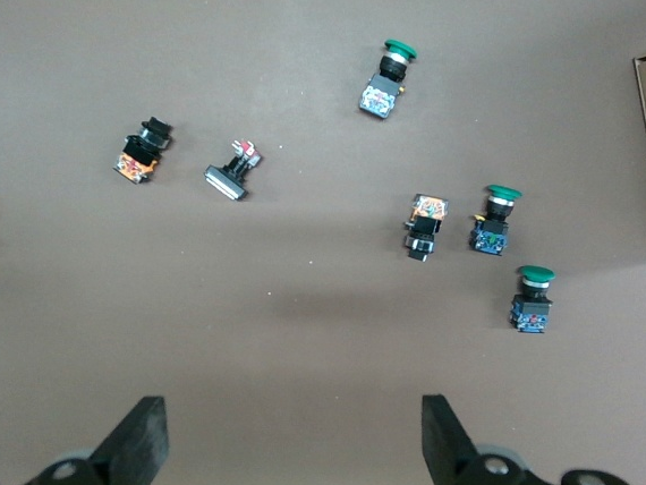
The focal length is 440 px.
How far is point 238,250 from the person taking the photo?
1.813 ft

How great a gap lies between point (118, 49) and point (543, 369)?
661 mm

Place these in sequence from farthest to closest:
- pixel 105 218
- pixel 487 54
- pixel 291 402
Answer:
pixel 291 402 → pixel 105 218 → pixel 487 54

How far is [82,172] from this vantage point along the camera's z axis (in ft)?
1.769

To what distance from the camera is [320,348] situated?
57.6 centimetres

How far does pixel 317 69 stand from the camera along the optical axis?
508mm

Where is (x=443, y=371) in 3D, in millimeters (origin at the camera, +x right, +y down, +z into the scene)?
(160, 171, 577)

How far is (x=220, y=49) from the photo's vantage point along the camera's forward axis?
1.661ft

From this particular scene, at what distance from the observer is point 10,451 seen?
2.043ft

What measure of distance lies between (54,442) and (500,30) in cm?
79.8

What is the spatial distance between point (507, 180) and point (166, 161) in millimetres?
411

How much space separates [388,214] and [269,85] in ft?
0.679

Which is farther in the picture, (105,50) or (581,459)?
(581,459)

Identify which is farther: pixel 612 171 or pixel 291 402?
pixel 291 402

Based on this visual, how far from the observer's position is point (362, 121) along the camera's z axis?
517 mm

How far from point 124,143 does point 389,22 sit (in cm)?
34.2

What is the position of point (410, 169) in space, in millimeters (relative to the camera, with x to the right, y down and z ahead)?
(104, -87, 526)

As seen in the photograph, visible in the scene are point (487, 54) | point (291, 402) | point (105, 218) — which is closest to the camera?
point (487, 54)

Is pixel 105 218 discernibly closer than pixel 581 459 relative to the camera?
Yes

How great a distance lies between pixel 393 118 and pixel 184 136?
250 millimetres

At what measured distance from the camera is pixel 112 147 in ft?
1.745

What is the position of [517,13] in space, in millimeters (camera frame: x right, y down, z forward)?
(215, -254, 490)

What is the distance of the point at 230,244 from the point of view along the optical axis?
0.551 meters
